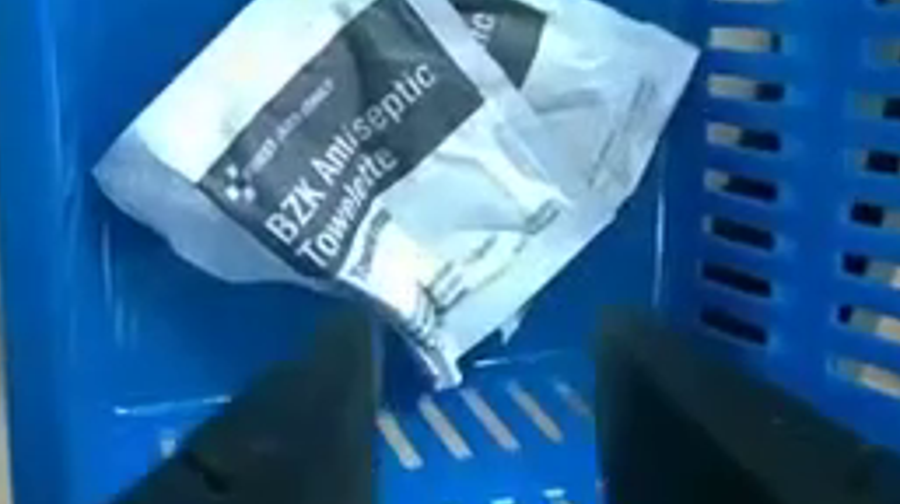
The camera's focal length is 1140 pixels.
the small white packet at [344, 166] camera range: 5.4 in
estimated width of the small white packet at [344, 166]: 2.0 in
